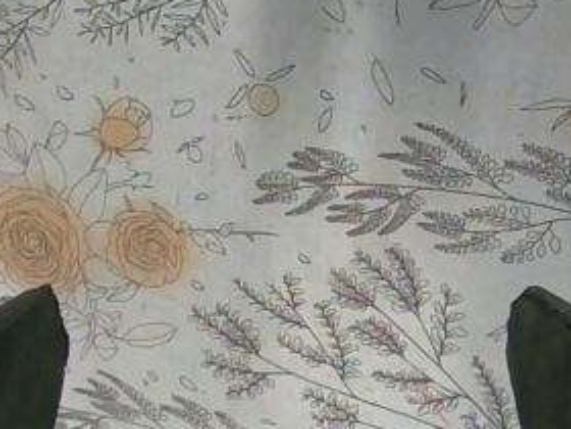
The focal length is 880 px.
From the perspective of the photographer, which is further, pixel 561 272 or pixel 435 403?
pixel 435 403

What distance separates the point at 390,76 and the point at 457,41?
20 mm

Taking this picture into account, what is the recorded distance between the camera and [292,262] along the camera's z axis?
26.5 cm

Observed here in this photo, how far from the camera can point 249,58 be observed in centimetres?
24.7

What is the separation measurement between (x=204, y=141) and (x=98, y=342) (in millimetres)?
85

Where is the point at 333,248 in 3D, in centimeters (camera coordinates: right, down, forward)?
(1.4, 1.0, 25.9)

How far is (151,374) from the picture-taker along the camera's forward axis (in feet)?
0.977

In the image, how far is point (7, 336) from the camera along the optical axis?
120 millimetres

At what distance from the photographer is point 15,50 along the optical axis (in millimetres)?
271

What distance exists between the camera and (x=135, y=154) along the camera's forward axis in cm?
27.0

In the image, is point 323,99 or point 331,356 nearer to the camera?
point 323,99

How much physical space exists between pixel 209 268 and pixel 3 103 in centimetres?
8.4

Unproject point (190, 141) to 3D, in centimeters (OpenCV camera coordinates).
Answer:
(-2.8, -2.2, 26.2)

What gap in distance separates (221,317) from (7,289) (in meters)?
0.080

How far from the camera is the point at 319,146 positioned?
0.249m

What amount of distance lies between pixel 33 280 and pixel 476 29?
0.556ft

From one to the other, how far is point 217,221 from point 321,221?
33mm

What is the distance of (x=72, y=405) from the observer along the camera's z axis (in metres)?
0.314

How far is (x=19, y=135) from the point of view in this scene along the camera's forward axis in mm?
282

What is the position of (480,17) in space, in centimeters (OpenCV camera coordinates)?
(4.9, -5.0, 22.2)
